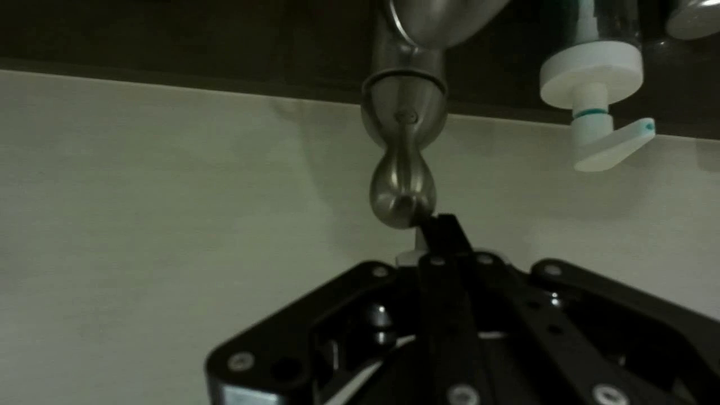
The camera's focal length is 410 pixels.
(1) How far back from the lever @ (403, 189) is the spot at (221, 179) along the optical axis?
[a] 32.4 centimeters
[b] 16.4 centimeters
Solution: [b] 16.4 centimeters
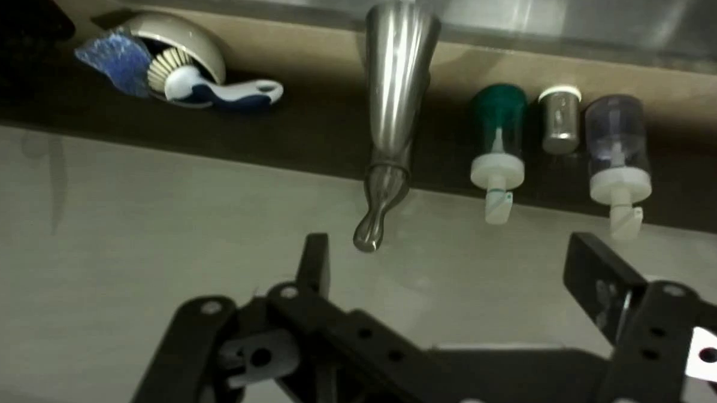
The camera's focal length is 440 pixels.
(2) How far back from the faucet @ (395, 81) is the brush @ (182, 82) along the optical axis?
[a] 5.3 centimeters
[b] 20.9 centimeters
[c] 10.6 centimeters
Solution: [c] 10.6 centimeters
